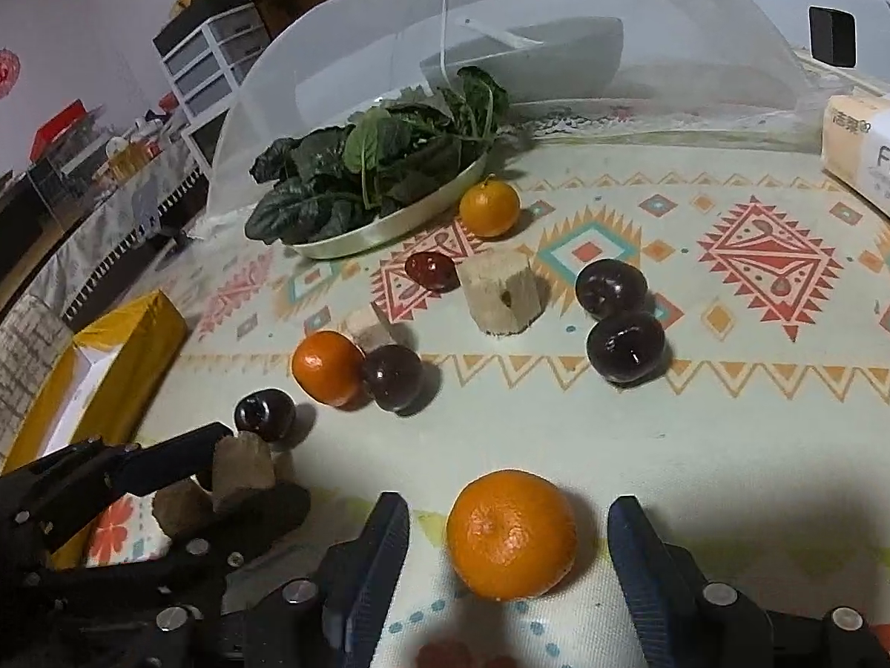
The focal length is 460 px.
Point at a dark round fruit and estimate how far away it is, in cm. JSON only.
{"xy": [609, 286], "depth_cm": 16.9}
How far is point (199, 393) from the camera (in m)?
0.245
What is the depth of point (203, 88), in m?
1.031
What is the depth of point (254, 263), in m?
0.342
